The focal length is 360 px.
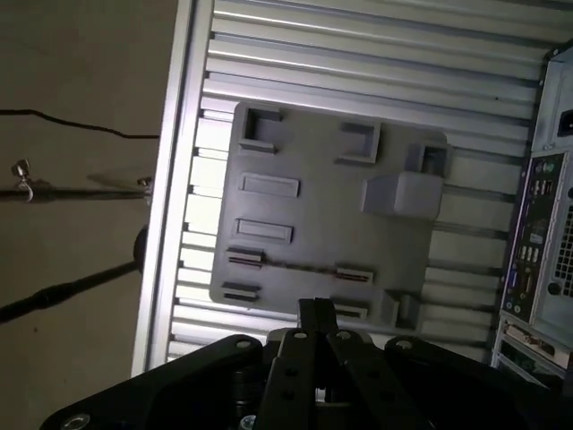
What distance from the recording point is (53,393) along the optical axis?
1190 mm

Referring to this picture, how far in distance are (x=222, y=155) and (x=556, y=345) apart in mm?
342

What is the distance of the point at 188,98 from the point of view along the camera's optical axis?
36.3 cm

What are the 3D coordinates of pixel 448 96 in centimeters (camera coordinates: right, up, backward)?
(16.5, 12.5, -35.7)

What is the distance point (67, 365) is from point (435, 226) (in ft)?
4.282

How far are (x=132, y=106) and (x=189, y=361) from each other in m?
1.195

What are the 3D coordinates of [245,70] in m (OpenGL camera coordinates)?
(-0.042, 0.152, -0.360)

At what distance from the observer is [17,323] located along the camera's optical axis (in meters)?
1.175

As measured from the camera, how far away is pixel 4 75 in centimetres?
114.0

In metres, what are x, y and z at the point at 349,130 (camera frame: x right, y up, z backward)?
(0.061, 0.087, -0.347)

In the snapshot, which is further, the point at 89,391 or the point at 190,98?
the point at 89,391

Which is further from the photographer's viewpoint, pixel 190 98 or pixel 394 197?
pixel 190 98

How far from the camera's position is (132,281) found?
116.0 centimetres

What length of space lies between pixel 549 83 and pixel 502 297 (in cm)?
21.8

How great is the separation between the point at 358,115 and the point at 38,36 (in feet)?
4.127

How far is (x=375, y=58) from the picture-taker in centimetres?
35.7

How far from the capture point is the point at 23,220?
1157mm

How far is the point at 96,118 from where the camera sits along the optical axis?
1132 mm

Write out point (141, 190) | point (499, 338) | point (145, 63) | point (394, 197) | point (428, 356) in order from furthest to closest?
point (145, 63) > point (141, 190) > point (499, 338) > point (394, 197) > point (428, 356)

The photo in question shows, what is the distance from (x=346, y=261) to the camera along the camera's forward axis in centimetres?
36.1

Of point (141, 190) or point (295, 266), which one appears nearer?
point (295, 266)

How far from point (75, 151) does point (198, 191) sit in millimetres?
988

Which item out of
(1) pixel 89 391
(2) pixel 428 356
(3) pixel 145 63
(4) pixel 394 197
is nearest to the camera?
(2) pixel 428 356
